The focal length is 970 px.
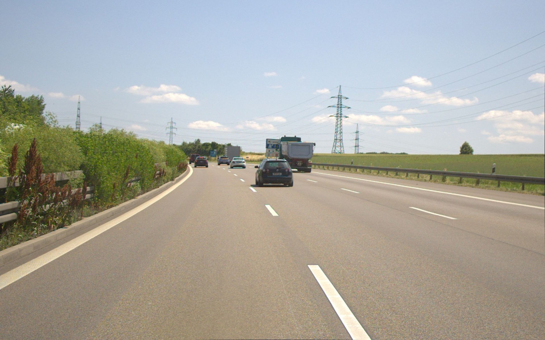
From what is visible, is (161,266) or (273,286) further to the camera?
(161,266)

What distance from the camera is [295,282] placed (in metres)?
11.7

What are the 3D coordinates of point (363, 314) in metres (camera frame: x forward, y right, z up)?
(9.42, 0.90, -1.42)

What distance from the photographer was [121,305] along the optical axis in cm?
993

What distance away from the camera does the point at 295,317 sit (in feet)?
30.5

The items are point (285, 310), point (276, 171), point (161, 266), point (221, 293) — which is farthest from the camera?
point (276, 171)

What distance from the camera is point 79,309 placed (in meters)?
9.61

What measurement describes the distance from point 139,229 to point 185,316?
11.2m

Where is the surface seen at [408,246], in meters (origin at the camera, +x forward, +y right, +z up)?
(16.56, 2.35, -1.35)

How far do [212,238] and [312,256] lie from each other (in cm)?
354

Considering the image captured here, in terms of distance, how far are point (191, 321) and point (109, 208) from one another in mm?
16788

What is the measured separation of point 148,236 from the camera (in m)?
18.3

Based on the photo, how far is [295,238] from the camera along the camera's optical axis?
59.1 feet

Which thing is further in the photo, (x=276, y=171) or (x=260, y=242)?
(x=276, y=171)

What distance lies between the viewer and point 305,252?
15.3 m

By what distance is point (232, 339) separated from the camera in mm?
8075

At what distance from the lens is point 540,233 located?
1928cm

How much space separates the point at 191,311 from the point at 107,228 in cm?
1078

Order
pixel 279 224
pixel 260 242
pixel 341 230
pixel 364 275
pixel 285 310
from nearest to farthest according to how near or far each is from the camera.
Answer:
pixel 285 310, pixel 364 275, pixel 260 242, pixel 341 230, pixel 279 224

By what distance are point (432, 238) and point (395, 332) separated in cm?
984

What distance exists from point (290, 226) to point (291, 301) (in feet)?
36.3

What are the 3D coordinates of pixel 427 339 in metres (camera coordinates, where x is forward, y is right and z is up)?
(8.05, 1.30, -1.42)

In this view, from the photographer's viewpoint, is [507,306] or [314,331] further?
[507,306]
